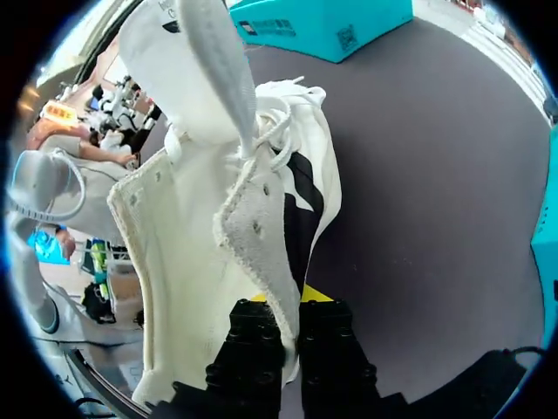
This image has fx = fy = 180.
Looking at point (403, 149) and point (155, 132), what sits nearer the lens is point (403, 149).
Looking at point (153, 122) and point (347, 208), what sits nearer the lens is point (347, 208).
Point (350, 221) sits 19.5 centimetres from the camera.
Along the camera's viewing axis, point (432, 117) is 15.7 centimetres out.
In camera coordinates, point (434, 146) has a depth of 15.7 centimetres.
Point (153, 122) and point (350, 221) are 274.3 centimetres apart.
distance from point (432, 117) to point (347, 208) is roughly 17.1 centimetres
